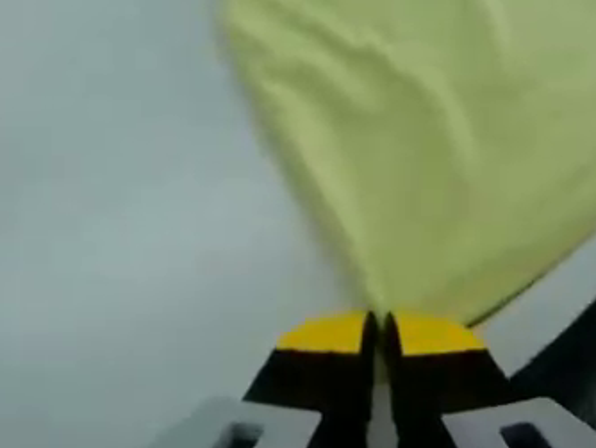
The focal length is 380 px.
Input: Need depth of the spot at pixel (355, 116) from the camera.
[1] 0.082 m
[2] 0.162 m
Output: 2
Input: Say the depth of the spot at pixel (589, 120).
[1] 0.154 m
[2] 1.361 m
[3] 0.319 m
[4] 0.659 m
Output: 1
Input: In three-dimensional space, how far apart are the spot at pixel (166, 225) and the spot at pixel (191, 38)?
[1] 0.074 m
[2] 0.105 m
Output: 2
Input: closer one? the spot at pixel (416, 261) / the spot at pixel (191, 38)
[1] the spot at pixel (416, 261)
[2] the spot at pixel (191, 38)
Output: 1
Input: Tell me the distance from the viewpoint to the spot at pixel (577, 95).
[1] 0.099 m
[2] 0.159 m
[3] 0.415 m
[4] 0.257 m
Output: 2
